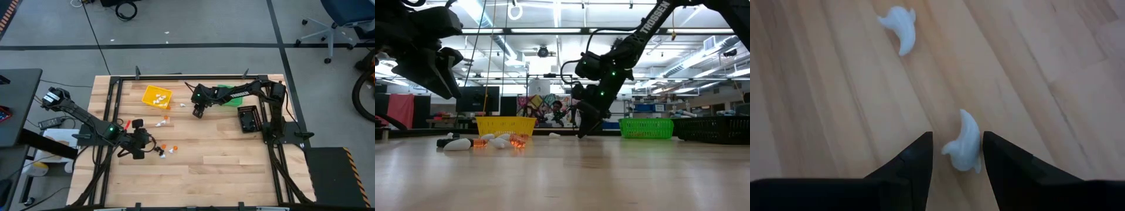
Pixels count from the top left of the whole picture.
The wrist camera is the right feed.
Operator: Where does the white ghost located at <965, 143> sit laterally compared with the fingertips?
Robot: right by 0.3 centimetres
